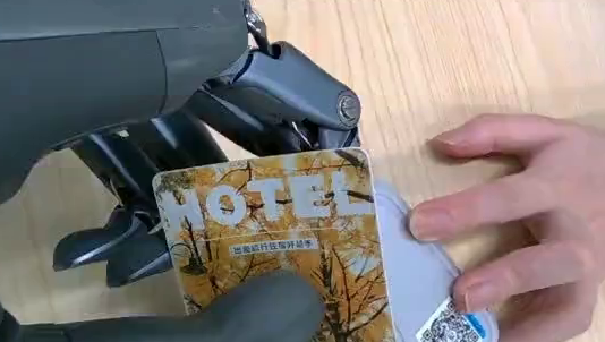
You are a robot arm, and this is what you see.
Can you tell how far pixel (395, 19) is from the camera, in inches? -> The depth is 9.9 inches.
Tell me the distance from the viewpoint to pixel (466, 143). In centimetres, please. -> It's 23.3 centimetres away.
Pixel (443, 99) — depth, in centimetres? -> The depth is 25.3 centimetres.
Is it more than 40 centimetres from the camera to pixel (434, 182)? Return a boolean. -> false
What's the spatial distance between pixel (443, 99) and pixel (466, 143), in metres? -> Best guess: 0.031 metres.
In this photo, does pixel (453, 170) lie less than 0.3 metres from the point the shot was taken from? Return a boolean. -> true
